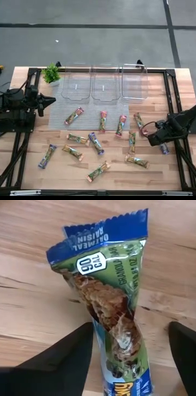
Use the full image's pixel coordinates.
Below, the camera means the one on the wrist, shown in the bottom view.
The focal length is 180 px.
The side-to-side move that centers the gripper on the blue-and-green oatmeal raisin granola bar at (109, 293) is 0.5 in left.
